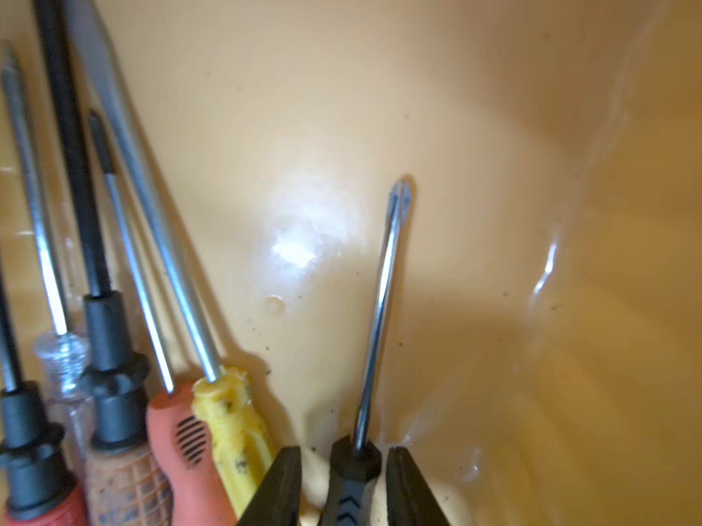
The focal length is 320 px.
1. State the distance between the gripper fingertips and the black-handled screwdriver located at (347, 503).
The gap is 0.5 inches.
